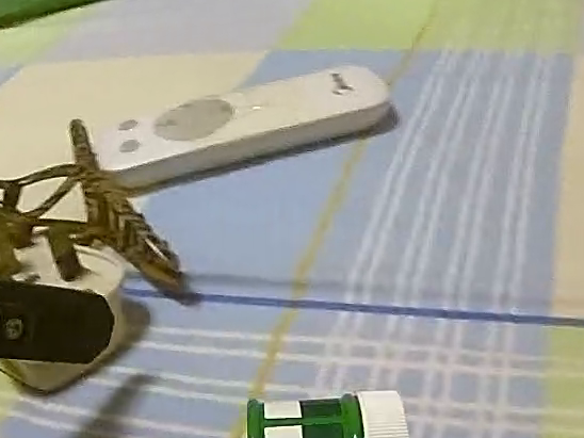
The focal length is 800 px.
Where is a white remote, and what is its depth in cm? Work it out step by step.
Pixel: (253, 123)
Edges: (98, 161), (387, 88)
Size in pixels = sqrt((387 - 98)**2 + (161 - 88)**2) = 298 px
True size ~ 11.4 cm
Distance from the camera = focal length * true size / size in pixels = 800 * 11.4 / 298 = 30.6 cm
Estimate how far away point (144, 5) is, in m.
0.45
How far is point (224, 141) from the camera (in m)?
0.29
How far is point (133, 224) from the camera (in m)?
0.25
